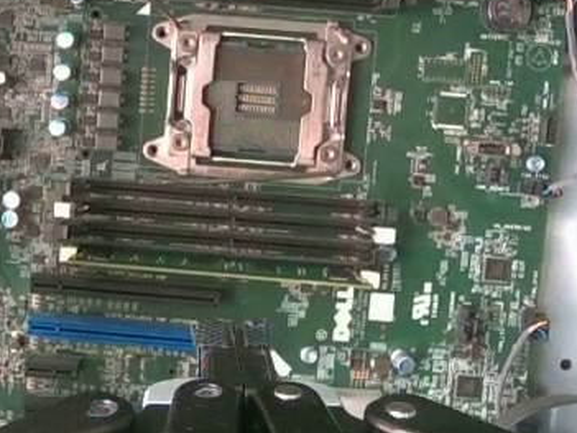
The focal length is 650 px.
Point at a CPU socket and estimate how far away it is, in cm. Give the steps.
Position in the image: (258, 84)
Opposite edges: (168, 93), (346, 105)
Apparent size = √((346 - 168)² + (105 - 93)²) = 178 px
Actual size ≈ 8.3 cm
Depth = focal length × actual size / apparent size = 650 × 8.3 / 178 = 30.3 cm
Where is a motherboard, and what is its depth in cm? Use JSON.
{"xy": [219, 116], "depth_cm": 30.7}
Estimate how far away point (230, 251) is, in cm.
31.0
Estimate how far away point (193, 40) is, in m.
0.304
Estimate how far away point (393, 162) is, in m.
0.310
